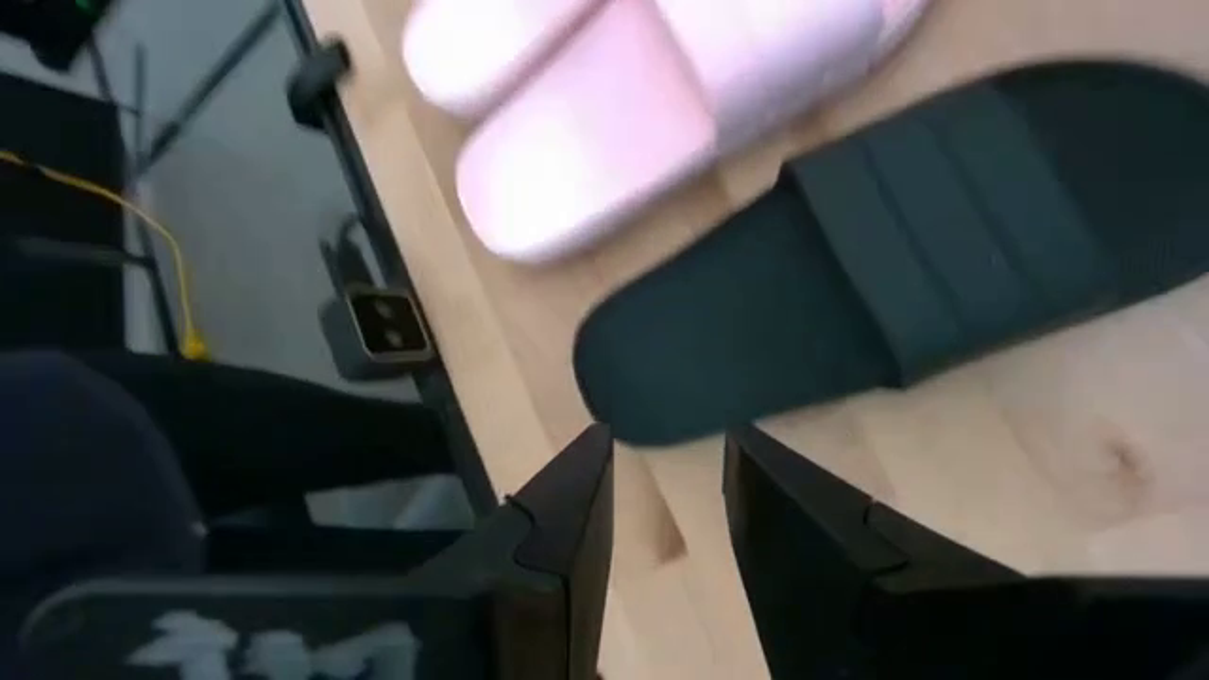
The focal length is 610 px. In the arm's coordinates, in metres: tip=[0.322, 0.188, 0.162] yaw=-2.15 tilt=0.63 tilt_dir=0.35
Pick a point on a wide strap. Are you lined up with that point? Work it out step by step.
Wide strap: pixel (975, 263)
Going straight down, the gripper lands at: (821, 393)
Offset right in the picture ~ 0.050 m
Offset up in the picture ~ 0.044 m
Picture right, in the arm's axes = (cos(yaw), sin(yaw)) = (cos(-2.15), sin(-2.15)) = (-0.547, -0.837)
Picture up, in the arm's axes = (-sin(yaw), cos(yaw)) = (0.837, -0.547)
Move = offset right * picture right + offset up * picture up = 0.050 * (-0.547, -0.837) + 0.044 * (0.837, -0.547) = (0.009, -0.066) m
New position = tip + move = (0.322, 0.188) + (0.009, -0.066) = (0.331, 0.122) m
Distance to move = sqrt(0.009**2 + (-0.066)**2) = 0.067 m
Lined up (within 0.02 m)? 0.067 >= 0.02, so no
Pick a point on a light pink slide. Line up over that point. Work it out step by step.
Light pink slide: pixel (563, 172)
Going straight down, the gripper lands at: (821, 393)
Offset right in the picture ~ -0.114 m
Offset up in the picture ~ 0.098 m
Picture right, in the arm's axes = (cos(yaw), sin(yaw)) = (cos(-2.15), sin(-2.15)) = (-0.547, -0.837)
Picture up, in the arm's axes = (-sin(yaw), cos(yaw)) = (0.837, -0.547)
Move = offset right * picture right + offset up * picture up = -0.114 * (-0.547, -0.837) + 0.098 * (0.837, -0.547) = (0.144, 0.042) m
New position = tip + move = (0.322, 0.188) + (0.144, 0.042) = (0.466, 0.230) m
Distance to move = sqrt(0.144**2 + 0.042**2) = 0.150 m
Lined up already (within 0.02 m)? 0.150 >= 0.02, so no
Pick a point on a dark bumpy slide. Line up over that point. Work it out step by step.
Dark bumpy slide: pixel (1002, 216)
Going straight down, the gripper lands at: (821, 393)
Offset right in the picture ~ 0.057 m
Offset up in the picture ~ 0.057 m
Picture right, in the arm's axes = (cos(yaw), sin(yaw)) = (cos(-2.15), sin(-2.15)) = (-0.547, -0.837)
Picture up, in the arm's axes = (-sin(yaw), cos(yaw)) = (0.837, -0.547)
Move = offset right * picture right + offset up * picture up = 0.057 * (-0.547, -0.837) + 0.057 * (0.837, -0.547) = (0.017, -0.079) m
New position = tip + move = (0.322, 0.188) + (0.017, -0.079) = (0.339, 0.109) m
Distance to move = sqrt(0.017**2 + (-0.079)**2) = 0.081 m
Lined up already (within 0.02 m)? 0.081 >= 0.02, so no
